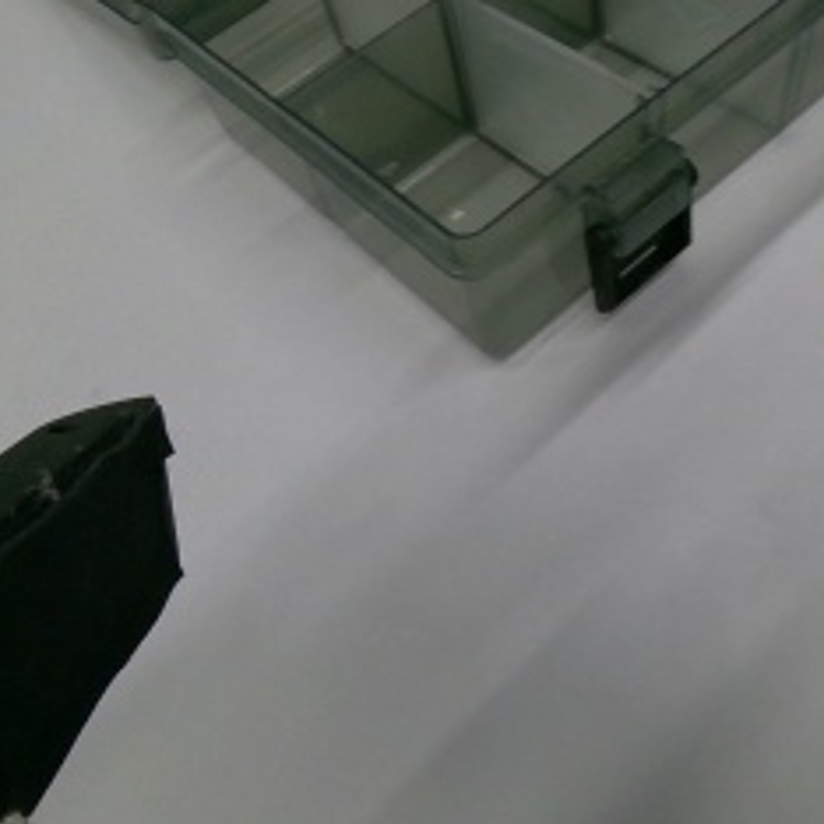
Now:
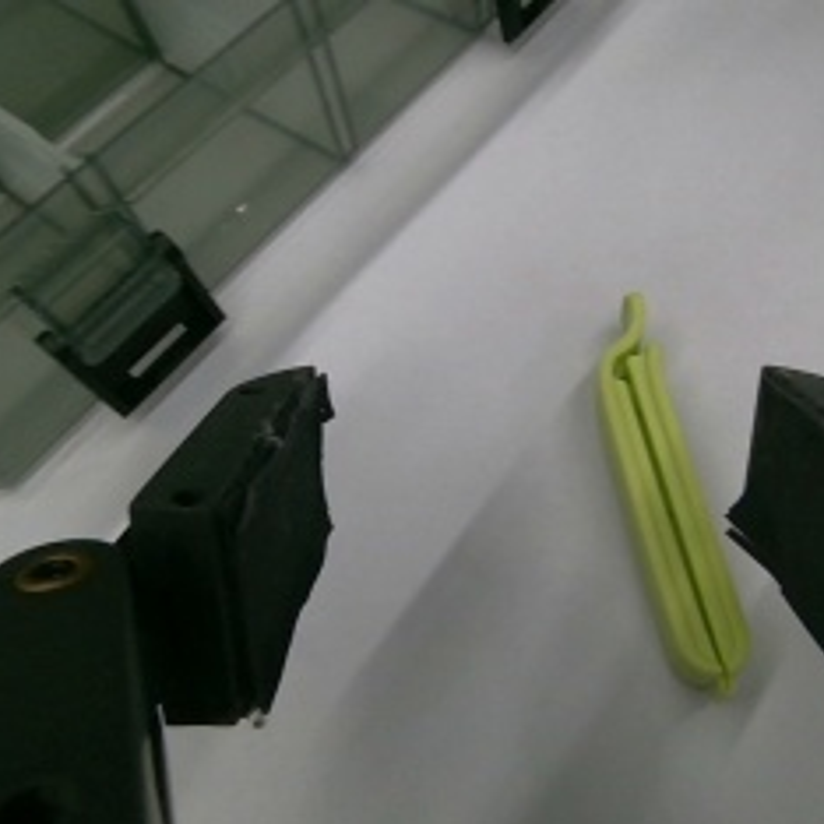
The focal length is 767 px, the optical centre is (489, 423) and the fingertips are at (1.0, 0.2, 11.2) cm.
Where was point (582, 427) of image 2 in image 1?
out of view
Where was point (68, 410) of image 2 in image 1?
[552, 301]
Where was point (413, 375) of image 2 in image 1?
out of view
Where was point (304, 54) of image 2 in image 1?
[796, 34]
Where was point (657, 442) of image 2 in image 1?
out of view
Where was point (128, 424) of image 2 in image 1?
[599, 320]
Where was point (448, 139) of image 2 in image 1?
out of view
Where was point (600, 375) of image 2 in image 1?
out of view
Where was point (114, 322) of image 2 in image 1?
[643, 225]
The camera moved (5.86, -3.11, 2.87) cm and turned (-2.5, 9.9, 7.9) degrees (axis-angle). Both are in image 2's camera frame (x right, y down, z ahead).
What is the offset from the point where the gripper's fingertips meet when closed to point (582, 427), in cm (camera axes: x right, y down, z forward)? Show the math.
In image 1: out of view, so can't triangulate
Estimated depth: about 13.7 cm
Right of the camera = (x - centre x) * depth / focal length = (582 - 489) * 13.7 / 767 = 1.7 cm
Down from the camera = (y - centre y) * depth / focal length = (427 - 423) * 13.7 / 767 = 0.1 cm
From the fingertips = (right, down, depth) - fingertips = (1.7, 0.1, 13.7) - (1.0, 0.2, 11.2) = (0.7, -0.1, 2.5) cm
If I closed now, would that point be between the fingertips? no
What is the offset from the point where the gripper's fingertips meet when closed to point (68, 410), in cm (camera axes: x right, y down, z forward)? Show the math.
In image 1: (552, 301)
Lens distortion: small
Without the rotation = (552, 301) rotated by (2.5, -9.9, -7.9) degrees = (400, 268)
Parallax in x = 400 - 68 = 332 px
Pixels from centre = 400 - 489 = -89 px
Depth = (focal length * move right - pixels from centre * move ahead) / parallax = (767 * 5.86 - (-89) * 2.87) / 332 = (4494.62 - (-255.43)) / 332 = 4750.05 / 332 = 14.3 cm
Right of the camera = (x - centre x) * depth / focal length = (68 - 489) * 14.3 / 767 = -7.8 cm
Down from the camera = (y - centre y) * depth / focal length = (410 - 423) * 14.3 / 767 = -0.2 cm
From the fingertips = (right, down, depth) - fingertips = (-7.8, -0.2, 14.3) - (1.0, 0.2, 11.2) = (-8.8, -0.4, 3.1) cm
If I closed now, would that point be between the fingertips? no
